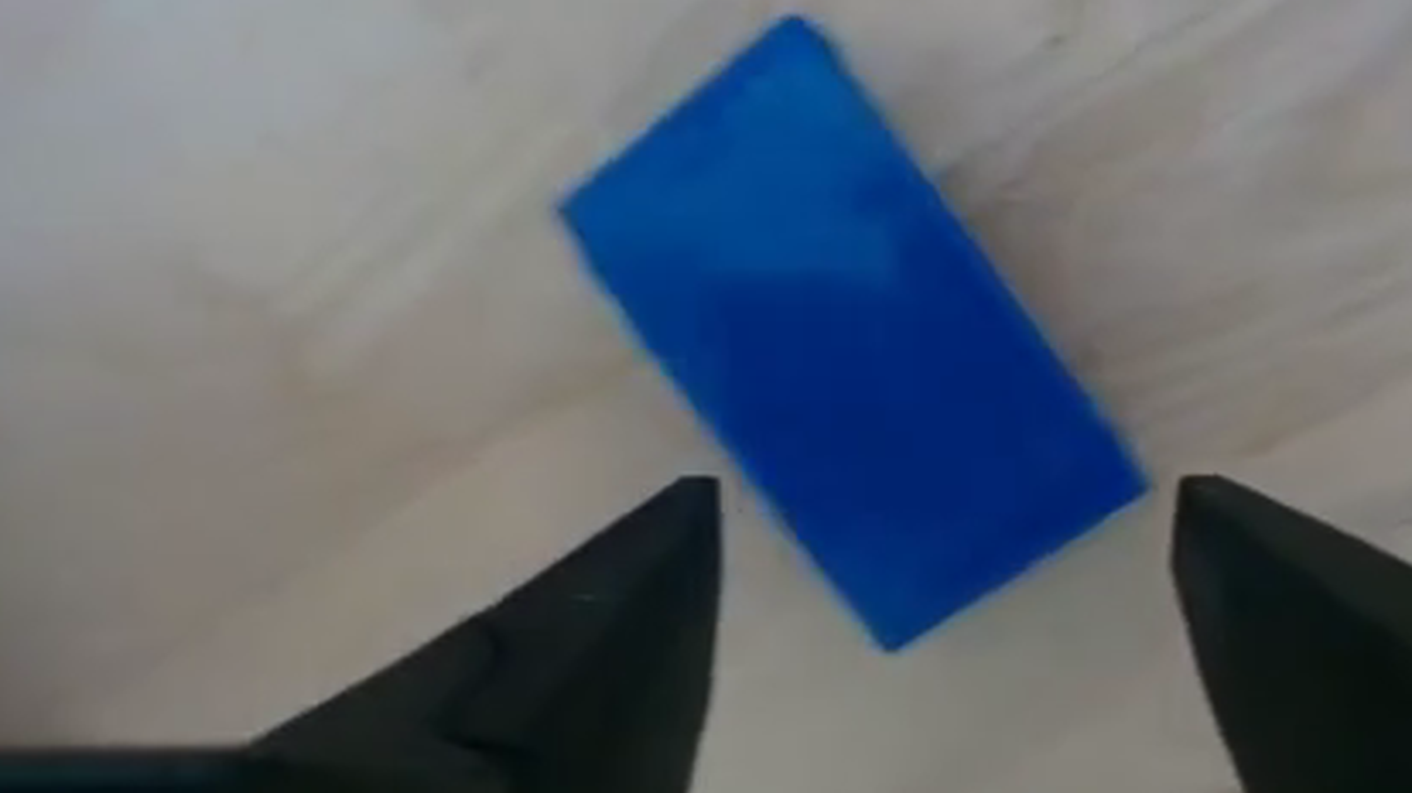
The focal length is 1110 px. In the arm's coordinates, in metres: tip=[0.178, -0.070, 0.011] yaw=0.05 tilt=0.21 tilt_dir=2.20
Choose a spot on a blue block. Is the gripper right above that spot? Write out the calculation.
Blue block: at (849, 381)
Spot straight below the gripper: (942, 500)
Gap right in the image ~ -0.009 m
Gap up in the image ~ 0.012 m
Image right, in the arm's axes = (cos(yaw), sin(yaw)) = (cos(0.05), sin(0.05)) = (0.999, 0.050)
Image up, in the arm's axes = (-sin(yaw), cos(yaw)) = (-0.050, 0.999)
Move = gap right * image right + gap up * image up = -0.009 * (0.999, 0.050) + 0.012 * (-0.050, 0.999) = (-0.010, 0.012) m
Target = tip + move = (0.178, -0.070) + (-0.010, 0.012) = (0.168, -0.058) m
Length of the move = sqrt((-0.010)**2 + 0.012**2) = 0.016 m
Lined up (within 0.02 m)? 0.016 < 0.02, so yes
